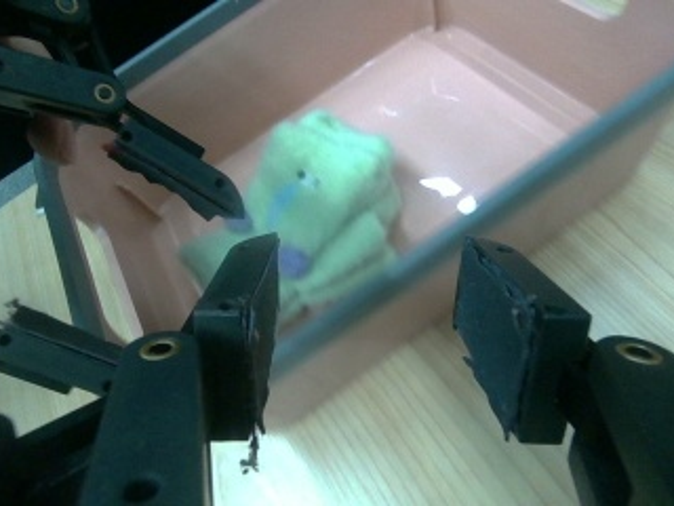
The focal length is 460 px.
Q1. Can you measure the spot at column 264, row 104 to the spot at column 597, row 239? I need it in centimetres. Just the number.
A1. 20.7

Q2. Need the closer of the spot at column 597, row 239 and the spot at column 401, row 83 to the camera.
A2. spot at column 597, row 239

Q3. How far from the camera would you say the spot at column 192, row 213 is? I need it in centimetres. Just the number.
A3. 29.4

